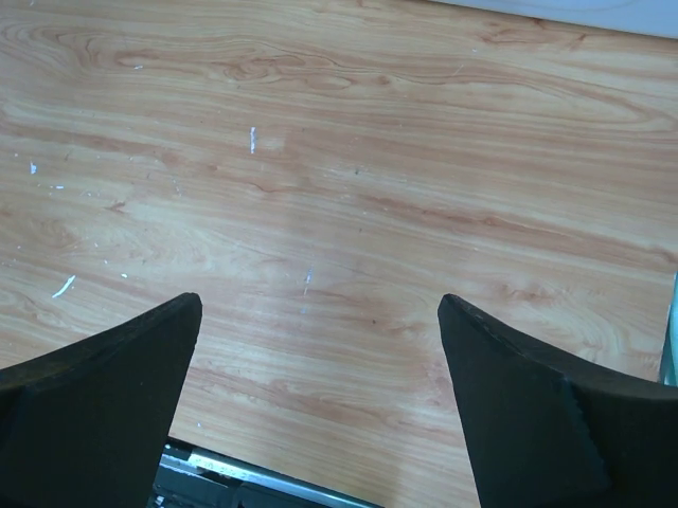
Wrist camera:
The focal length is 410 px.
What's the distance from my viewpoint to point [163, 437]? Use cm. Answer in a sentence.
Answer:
It's about 12.1 cm away.
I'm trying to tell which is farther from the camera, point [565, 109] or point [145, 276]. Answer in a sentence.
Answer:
The farther one is point [145, 276].
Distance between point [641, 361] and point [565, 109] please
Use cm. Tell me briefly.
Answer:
About 21.5 cm, straight-line.
